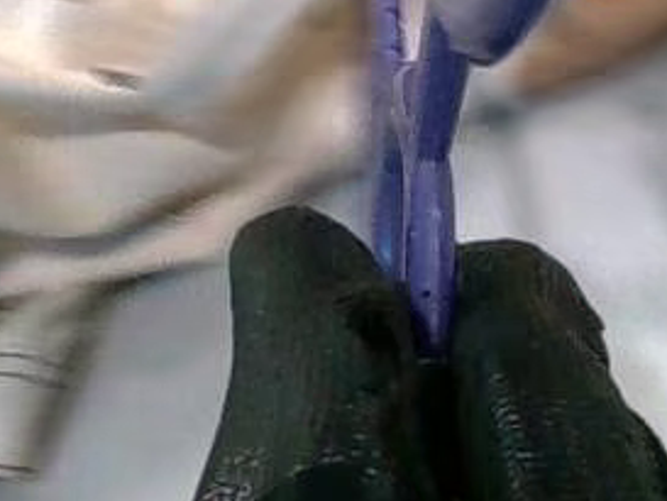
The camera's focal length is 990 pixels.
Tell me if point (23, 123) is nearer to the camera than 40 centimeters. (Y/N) Y.
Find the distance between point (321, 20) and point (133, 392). Close to 11.5 centimeters.
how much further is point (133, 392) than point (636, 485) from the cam Around 21.3 centimeters, I think.
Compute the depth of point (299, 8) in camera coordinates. Estimated at 24.3 centimeters.
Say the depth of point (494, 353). Looks like 7.4 centimeters.
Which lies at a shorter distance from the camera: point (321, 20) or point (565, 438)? Point (565, 438).
